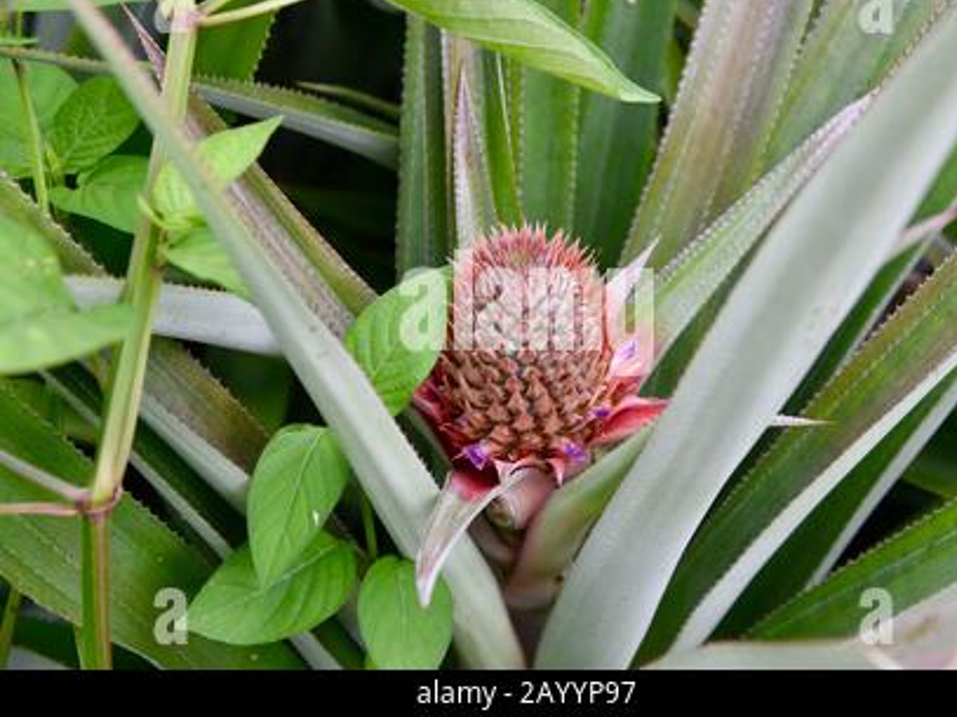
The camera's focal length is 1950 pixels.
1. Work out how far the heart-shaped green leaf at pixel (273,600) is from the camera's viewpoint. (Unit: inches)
26.7 inches
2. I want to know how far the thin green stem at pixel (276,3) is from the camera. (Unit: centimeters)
64.9 centimeters
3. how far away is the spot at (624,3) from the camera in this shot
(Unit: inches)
34.4 inches
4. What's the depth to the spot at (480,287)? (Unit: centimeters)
69.1 centimeters
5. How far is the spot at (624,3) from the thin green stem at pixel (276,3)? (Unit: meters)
0.260 meters
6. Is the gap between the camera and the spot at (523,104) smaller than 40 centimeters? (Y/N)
N
